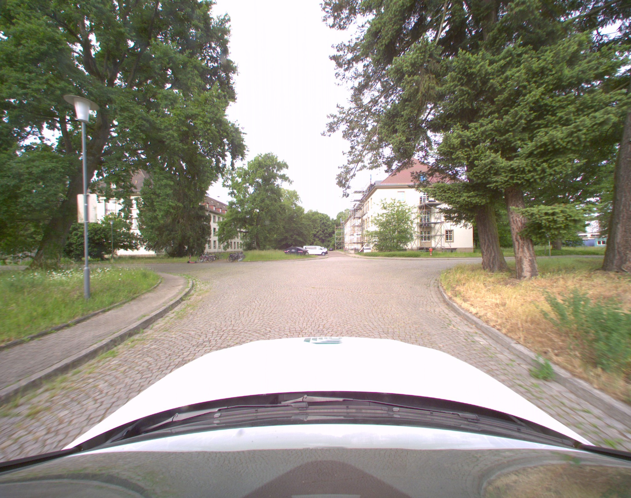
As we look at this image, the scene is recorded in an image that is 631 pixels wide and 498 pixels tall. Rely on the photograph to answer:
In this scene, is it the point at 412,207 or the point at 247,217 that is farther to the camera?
the point at 247,217

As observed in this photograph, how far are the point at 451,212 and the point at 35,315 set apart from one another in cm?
1415

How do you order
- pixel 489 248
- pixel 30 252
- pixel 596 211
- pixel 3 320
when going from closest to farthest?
1. pixel 3 320
2. pixel 596 211
3. pixel 489 248
4. pixel 30 252

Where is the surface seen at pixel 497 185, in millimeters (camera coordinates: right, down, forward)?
(5067, -1743, 6747)

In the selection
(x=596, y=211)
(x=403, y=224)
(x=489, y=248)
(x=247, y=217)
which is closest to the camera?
(x=596, y=211)

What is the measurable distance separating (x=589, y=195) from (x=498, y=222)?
4.96 metres

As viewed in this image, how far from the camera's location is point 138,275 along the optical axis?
10.8 m

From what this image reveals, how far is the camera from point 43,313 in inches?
194

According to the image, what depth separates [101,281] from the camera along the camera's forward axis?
24.5 feet

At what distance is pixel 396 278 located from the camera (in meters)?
11.5

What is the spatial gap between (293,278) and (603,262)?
35.9ft

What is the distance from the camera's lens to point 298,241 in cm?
6556

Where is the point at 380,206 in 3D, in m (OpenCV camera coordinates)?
(10.68, -7.13, 41.75)

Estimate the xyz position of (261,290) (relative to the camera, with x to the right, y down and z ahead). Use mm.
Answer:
(-2141, 1528, 8595)

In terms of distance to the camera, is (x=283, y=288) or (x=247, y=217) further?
(x=247, y=217)

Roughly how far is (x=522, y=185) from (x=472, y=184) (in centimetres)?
137

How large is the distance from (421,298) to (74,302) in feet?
29.9

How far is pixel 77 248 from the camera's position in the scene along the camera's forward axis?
95.6ft

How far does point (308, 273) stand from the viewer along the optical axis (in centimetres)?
1388

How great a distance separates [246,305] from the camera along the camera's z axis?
6446 mm

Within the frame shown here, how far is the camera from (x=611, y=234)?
22.4 feet

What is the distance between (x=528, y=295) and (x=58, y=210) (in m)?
26.3
